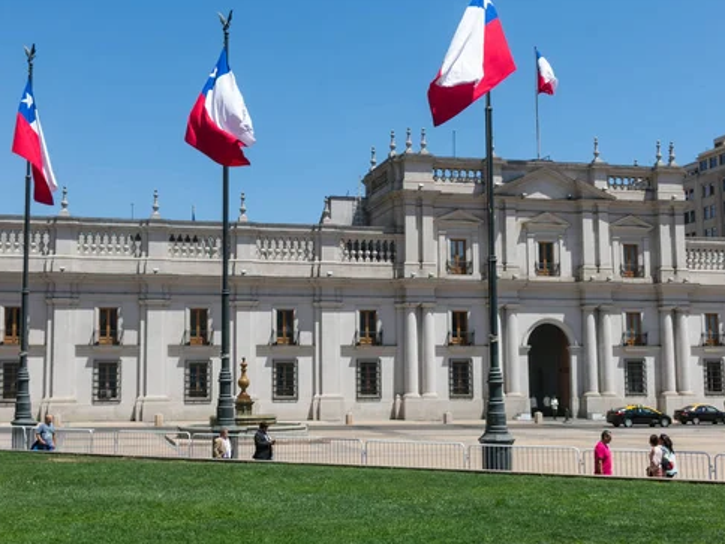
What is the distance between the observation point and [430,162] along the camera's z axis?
186ft

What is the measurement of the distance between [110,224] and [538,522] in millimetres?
40486

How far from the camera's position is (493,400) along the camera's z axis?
23.6 m

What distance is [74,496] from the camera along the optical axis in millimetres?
18663

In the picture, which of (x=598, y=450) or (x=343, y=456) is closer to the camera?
(x=598, y=450)

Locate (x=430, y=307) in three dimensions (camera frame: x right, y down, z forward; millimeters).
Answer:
(3898, 2055, 56132)

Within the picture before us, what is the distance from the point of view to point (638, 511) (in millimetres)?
16990

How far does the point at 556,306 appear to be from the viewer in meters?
58.7

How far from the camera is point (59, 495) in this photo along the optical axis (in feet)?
62.1

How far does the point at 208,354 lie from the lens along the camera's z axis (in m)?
52.9

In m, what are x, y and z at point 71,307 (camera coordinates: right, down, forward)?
(-15.33, 1.89, 51.19)

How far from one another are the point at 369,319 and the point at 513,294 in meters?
8.79

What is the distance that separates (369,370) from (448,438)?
16.4 m

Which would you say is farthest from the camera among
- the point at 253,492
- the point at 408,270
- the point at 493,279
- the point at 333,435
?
the point at 408,270

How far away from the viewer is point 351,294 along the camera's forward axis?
5552cm

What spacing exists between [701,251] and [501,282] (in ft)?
48.3

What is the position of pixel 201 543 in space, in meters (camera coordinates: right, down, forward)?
(-2.31, 3.89, 14.02)

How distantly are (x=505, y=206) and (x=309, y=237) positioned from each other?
11867 millimetres

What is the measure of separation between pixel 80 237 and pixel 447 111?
109 feet

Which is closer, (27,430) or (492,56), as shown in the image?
(492,56)

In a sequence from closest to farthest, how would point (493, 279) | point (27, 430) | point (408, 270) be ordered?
1. point (493, 279)
2. point (27, 430)
3. point (408, 270)

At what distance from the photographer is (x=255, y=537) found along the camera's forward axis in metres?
14.5

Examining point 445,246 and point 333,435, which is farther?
point 445,246
